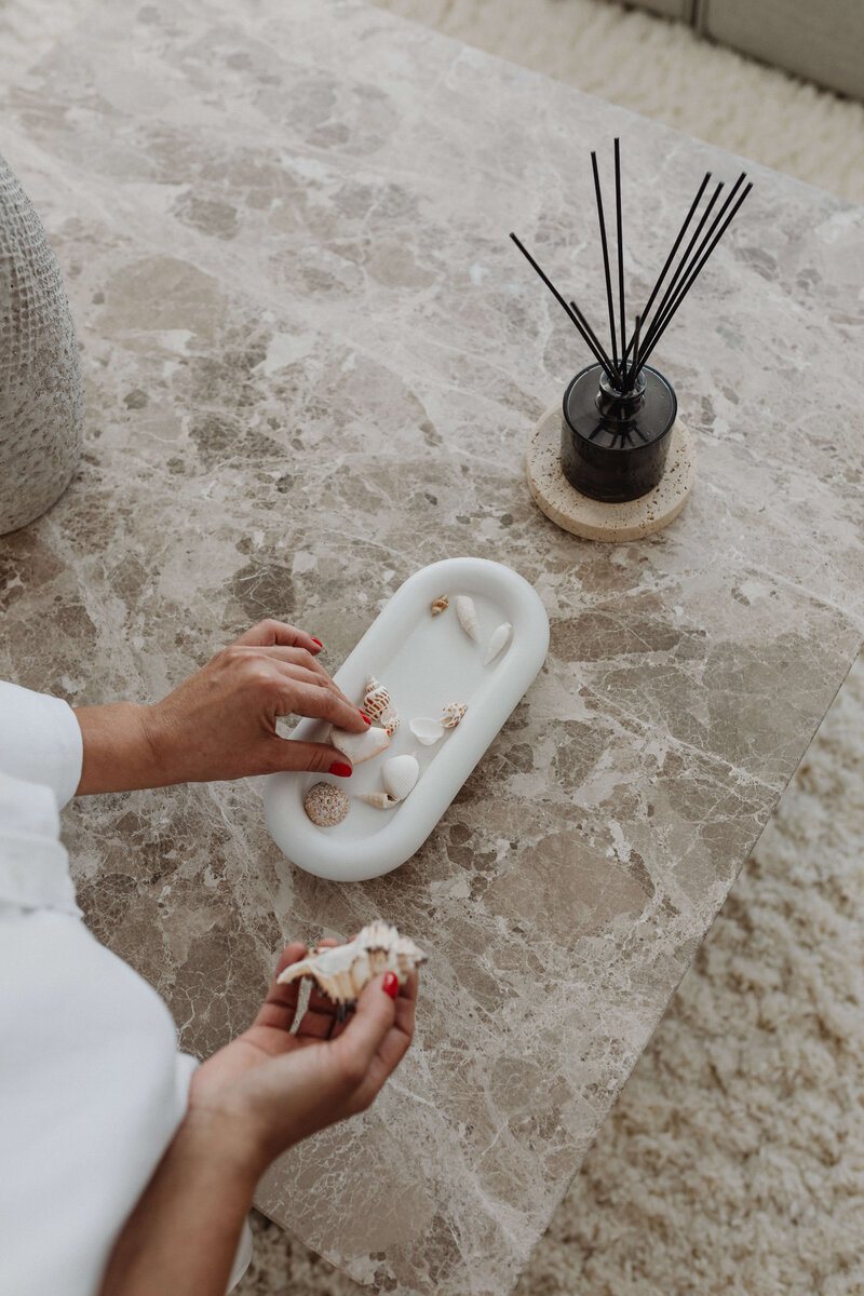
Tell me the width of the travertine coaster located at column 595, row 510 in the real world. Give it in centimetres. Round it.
10 cm
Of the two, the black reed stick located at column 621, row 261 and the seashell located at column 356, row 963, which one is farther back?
the black reed stick
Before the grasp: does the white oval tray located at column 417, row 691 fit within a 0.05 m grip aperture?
no
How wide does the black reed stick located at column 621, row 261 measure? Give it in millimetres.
3 mm
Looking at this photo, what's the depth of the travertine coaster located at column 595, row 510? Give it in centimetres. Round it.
95 cm
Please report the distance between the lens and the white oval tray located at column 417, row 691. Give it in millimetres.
879 mm
